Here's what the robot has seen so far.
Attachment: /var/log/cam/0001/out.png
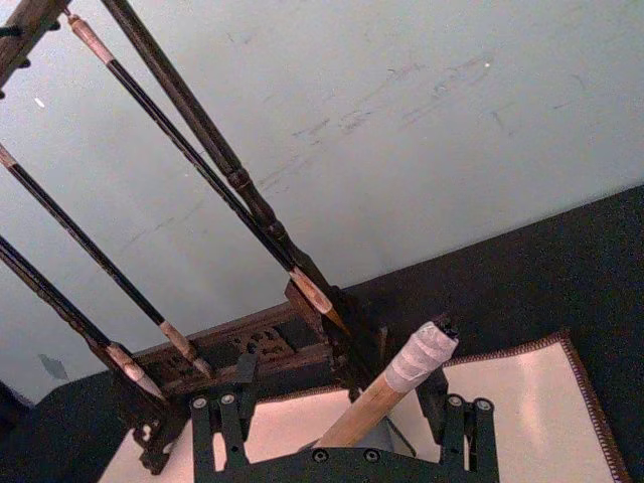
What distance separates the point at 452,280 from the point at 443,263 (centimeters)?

Approx. 2.9 cm

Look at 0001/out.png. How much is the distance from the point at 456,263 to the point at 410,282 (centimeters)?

Approx. 5.1 cm

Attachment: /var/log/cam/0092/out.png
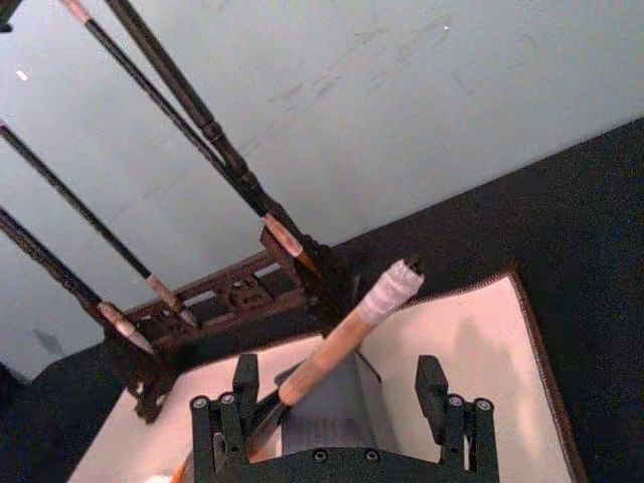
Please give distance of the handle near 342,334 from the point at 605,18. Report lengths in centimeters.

Approx. 33.7 cm

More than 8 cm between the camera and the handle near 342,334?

Yes

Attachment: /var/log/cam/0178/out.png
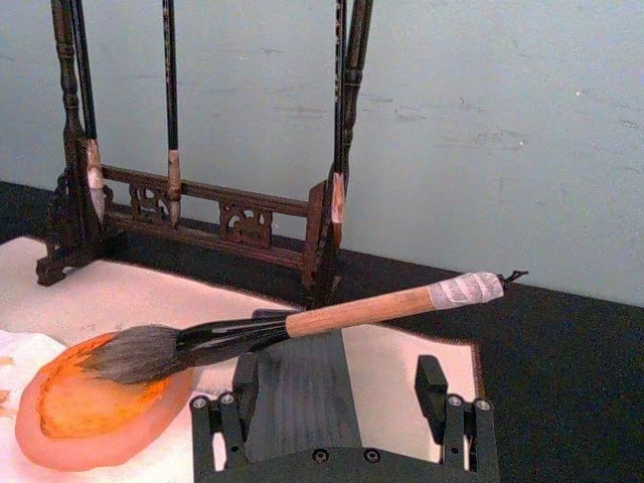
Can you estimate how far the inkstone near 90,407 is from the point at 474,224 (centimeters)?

Approx. 39.7 cm

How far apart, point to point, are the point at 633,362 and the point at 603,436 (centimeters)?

Approx. 11.2 cm

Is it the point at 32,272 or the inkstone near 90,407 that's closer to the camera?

The inkstone near 90,407

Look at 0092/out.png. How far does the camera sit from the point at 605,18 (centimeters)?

Approx. 31.6 cm

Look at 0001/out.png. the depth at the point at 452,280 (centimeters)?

Approx. 38.1 cm

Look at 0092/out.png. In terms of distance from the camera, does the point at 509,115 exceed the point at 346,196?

No

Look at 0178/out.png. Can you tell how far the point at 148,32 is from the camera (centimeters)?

Approx. 47.1 cm

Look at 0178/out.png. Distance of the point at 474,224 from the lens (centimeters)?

Approx. 44.8 cm

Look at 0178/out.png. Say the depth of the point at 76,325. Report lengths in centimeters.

Approx. 32.3 cm

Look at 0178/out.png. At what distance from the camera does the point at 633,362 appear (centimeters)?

Approx. 34.0 cm

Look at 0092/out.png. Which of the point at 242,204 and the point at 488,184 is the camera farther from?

The point at 242,204

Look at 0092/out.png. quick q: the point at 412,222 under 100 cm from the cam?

Yes

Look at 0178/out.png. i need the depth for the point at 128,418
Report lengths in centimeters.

Approx. 22.5 cm

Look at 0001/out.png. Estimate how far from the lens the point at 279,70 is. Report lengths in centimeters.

Approx. 35.8 cm

